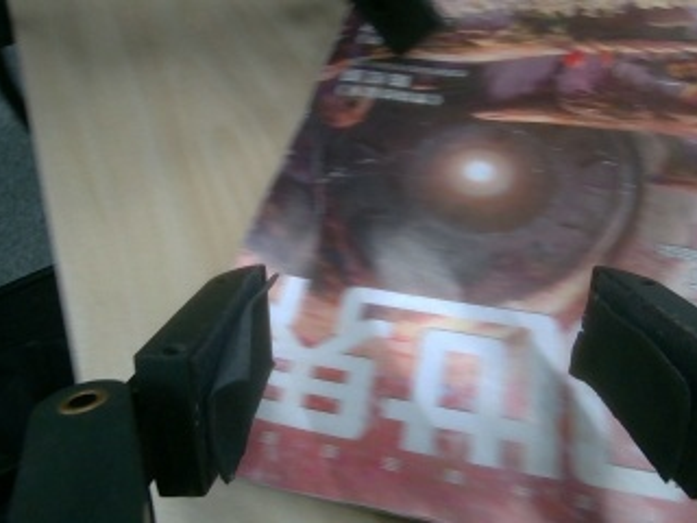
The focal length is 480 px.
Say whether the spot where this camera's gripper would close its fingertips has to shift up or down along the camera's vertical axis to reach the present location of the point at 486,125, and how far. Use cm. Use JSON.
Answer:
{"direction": "up", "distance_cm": 5.4}

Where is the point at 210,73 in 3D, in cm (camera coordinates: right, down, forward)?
(-5.8, -8.0, 20.5)

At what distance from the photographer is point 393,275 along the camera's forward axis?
0.134 metres

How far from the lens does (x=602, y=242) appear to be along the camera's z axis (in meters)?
0.131

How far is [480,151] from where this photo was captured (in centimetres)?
15.5

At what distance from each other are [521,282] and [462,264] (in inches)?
0.66

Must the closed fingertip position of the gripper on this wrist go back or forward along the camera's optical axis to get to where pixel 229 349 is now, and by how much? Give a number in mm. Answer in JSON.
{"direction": "back", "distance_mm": 37}

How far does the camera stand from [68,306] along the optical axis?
151 mm

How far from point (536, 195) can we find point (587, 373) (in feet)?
0.219

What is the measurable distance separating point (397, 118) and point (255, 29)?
9.7 cm

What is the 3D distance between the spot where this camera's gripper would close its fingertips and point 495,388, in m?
0.031

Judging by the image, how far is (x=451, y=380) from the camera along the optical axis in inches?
4.58

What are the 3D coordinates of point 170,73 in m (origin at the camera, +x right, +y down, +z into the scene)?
(-0.075, -0.081, 0.208)

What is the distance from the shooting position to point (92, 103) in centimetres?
20.2

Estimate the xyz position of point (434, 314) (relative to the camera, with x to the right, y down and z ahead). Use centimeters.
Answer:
(2.3, 1.4, 12.6)

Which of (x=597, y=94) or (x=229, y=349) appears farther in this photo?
(x=597, y=94)

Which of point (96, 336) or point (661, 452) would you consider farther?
point (96, 336)

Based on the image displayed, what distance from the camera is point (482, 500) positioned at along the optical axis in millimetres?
102

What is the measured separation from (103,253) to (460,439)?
12.5 centimetres

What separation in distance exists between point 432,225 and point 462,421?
0.057 metres

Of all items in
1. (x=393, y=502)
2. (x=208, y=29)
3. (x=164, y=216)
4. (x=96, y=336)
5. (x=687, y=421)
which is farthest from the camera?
(x=208, y=29)

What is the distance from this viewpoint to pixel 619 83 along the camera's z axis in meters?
0.165

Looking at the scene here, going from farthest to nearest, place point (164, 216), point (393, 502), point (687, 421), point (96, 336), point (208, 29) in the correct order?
point (208, 29), point (164, 216), point (96, 336), point (393, 502), point (687, 421)

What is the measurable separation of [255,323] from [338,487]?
47 millimetres

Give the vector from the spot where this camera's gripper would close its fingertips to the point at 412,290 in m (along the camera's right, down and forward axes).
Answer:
(0.001, 0.002, 0.019)

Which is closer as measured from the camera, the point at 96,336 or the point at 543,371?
the point at 543,371

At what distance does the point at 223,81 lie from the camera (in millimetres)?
201
